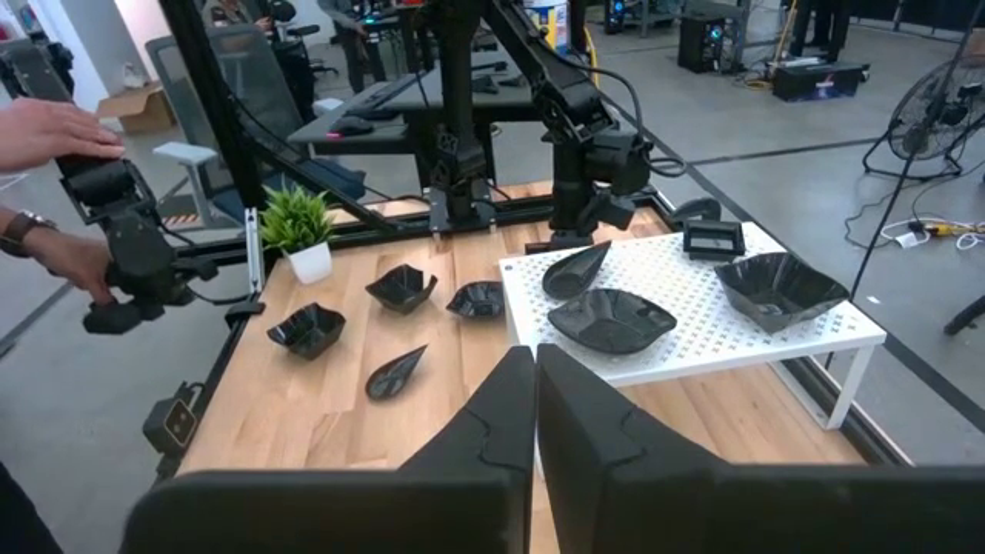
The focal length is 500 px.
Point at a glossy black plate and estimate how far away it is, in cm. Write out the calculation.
Position in the image: (610, 320)
Opposite edges: (550, 321), (676, 321)
Apparent span = 676 − 550 = 126 px
Real span ≈ 10.9 cm
Depth = focal length × real span / apparent span = 500 × 10.9 / 126 = 43.3 cm
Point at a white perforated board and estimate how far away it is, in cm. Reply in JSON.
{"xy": [716, 340], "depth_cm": 45.0}
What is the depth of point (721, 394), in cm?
56.5
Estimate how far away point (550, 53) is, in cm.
63.7
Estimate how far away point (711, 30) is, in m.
4.63
